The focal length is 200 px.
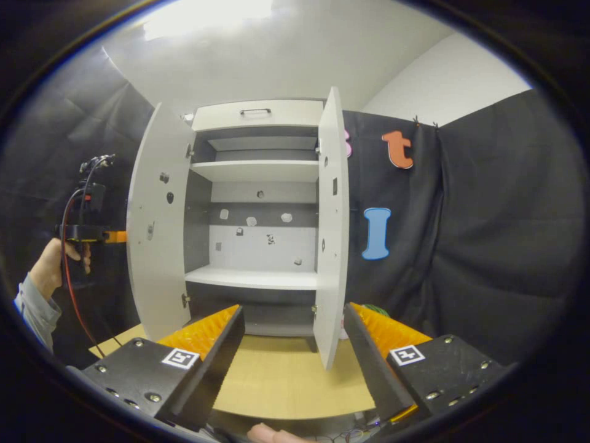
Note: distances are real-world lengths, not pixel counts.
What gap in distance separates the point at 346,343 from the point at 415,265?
25.85 inches

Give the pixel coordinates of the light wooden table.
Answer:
[279,381]

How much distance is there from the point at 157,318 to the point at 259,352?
0.43 metres

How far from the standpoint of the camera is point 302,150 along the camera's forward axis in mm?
918

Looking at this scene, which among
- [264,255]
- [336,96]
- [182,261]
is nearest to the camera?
[336,96]

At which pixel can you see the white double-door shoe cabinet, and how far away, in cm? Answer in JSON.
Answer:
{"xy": [260, 184], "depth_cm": 93.0}

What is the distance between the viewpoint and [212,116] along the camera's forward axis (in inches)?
25.07

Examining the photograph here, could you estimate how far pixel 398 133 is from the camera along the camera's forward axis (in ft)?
3.23

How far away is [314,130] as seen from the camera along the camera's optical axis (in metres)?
0.68

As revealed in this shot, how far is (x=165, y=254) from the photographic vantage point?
19.80 inches

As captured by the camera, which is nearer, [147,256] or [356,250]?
[147,256]

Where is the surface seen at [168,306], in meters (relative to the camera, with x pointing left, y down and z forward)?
(0.397, 0.300, 0.469)

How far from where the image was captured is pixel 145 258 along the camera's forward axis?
15.80 inches

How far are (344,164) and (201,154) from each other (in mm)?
654

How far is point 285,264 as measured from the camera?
3.004ft

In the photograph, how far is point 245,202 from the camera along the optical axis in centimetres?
92.5

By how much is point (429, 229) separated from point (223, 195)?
115.8 cm

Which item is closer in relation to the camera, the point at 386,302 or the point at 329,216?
the point at 329,216

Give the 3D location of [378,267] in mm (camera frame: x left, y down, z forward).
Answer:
(-472, 291, 1018)
